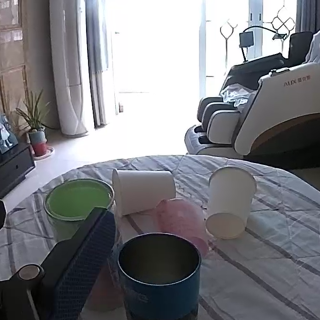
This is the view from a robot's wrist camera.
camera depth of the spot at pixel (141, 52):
10 ft
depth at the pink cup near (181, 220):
1 ft
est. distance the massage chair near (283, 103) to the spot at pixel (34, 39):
7 ft
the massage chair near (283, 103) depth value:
6 ft
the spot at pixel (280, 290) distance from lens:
1 ft
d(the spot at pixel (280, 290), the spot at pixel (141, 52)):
10 ft
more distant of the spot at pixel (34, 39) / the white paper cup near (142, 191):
The spot at pixel (34, 39)
